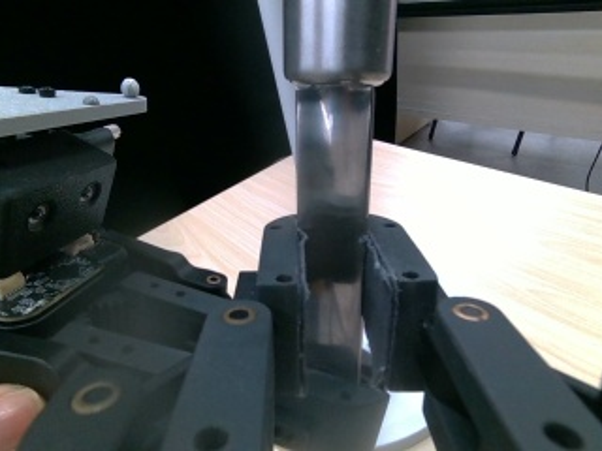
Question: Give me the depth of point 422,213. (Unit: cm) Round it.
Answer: 48 centimetres from the camera.

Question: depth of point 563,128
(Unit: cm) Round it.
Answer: It's roughly 137 centimetres from the lens.

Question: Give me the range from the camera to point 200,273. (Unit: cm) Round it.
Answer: 15 centimetres.

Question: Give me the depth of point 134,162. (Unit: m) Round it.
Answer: The depth is 0.92 metres.

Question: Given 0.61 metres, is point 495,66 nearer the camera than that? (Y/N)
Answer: N

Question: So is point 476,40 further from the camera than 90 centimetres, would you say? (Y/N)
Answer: Y

